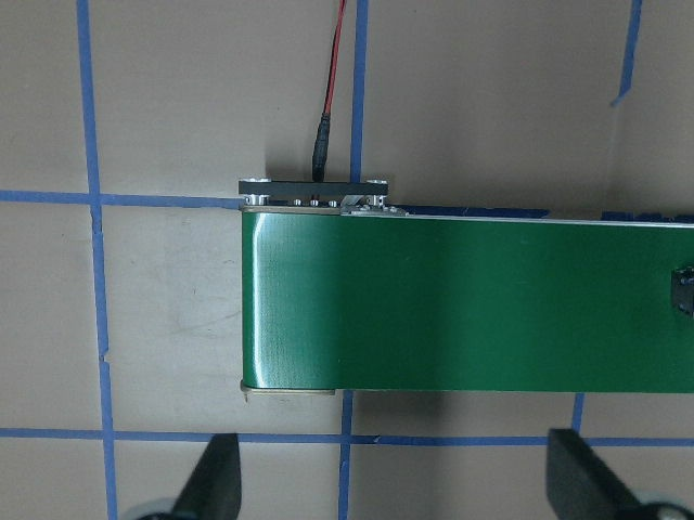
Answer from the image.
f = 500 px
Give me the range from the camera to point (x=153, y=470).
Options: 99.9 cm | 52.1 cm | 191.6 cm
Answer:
52.1 cm
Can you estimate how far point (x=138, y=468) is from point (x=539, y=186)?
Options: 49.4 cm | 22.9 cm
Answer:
49.4 cm
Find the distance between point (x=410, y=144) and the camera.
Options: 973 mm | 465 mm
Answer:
465 mm
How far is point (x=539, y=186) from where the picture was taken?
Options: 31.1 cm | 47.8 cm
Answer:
47.8 cm
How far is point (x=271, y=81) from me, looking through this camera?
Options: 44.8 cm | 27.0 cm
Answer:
44.8 cm
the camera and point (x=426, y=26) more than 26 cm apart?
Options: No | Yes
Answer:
Yes
